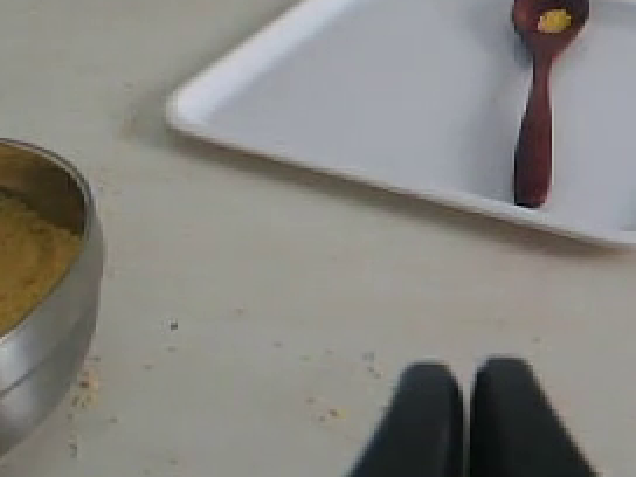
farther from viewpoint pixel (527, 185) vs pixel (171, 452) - Pixel (527, 185)
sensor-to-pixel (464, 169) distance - 487 mm
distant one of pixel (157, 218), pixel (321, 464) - Pixel (157, 218)
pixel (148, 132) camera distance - 551 mm
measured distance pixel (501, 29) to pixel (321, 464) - 292 mm
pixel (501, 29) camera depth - 584 mm
